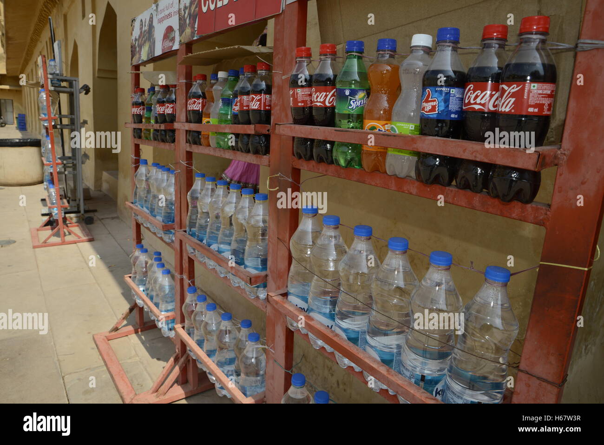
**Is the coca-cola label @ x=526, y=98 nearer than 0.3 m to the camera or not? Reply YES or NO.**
NO

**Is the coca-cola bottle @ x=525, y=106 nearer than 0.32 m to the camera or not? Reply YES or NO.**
NO

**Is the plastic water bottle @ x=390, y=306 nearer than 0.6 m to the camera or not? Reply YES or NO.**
NO

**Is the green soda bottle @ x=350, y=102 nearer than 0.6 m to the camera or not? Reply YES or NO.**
NO

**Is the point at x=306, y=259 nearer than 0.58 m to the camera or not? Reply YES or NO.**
NO

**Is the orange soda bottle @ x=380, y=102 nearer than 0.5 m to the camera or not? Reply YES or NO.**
NO

